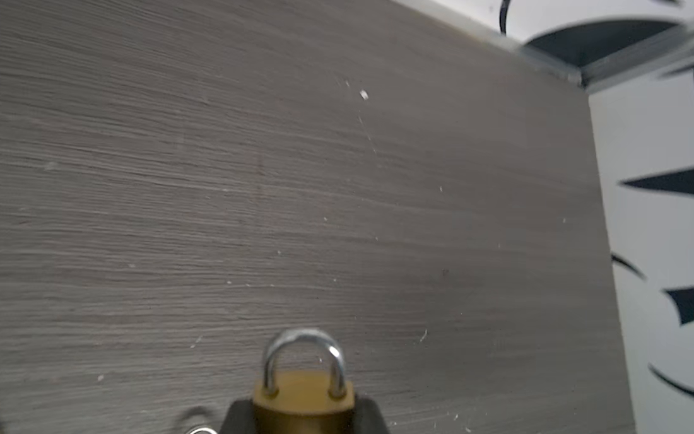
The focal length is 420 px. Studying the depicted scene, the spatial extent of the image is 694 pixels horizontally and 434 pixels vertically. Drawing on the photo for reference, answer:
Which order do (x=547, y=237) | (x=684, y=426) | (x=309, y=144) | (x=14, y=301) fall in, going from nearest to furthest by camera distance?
(x=14, y=301) < (x=309, y=144) < (x=547, y=237) < (x=684, y=426)

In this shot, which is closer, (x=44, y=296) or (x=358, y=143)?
(x=44, y=296)

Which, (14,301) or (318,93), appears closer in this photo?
(14,301)

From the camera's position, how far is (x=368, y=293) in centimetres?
36.9

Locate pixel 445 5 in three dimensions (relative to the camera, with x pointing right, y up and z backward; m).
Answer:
(0.119, 0.244, -0.522)

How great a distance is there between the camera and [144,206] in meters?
0.273

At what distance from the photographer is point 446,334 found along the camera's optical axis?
41.3cm

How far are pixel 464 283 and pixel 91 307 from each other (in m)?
0.330

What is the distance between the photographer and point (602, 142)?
688 millimetres

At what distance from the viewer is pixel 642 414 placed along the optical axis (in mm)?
622

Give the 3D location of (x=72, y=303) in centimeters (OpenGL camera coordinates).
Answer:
(-16.6, -4.9, -24.1)

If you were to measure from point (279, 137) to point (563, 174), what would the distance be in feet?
1.306

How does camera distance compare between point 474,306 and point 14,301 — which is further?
point 474,306

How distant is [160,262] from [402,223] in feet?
0.721

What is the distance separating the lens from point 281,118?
1.133 ft

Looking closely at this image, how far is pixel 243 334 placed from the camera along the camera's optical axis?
300 mm

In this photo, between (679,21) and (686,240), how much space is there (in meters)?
0.263

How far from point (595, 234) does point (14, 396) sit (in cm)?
62.3

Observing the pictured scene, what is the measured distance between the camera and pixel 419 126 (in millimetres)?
438

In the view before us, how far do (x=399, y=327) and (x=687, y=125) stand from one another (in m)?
0.500

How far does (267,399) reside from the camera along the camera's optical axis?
8.9 cm

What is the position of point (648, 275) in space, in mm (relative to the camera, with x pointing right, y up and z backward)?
(400, -71, -627)

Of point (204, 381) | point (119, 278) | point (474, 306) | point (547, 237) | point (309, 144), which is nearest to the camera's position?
point (119, 278)
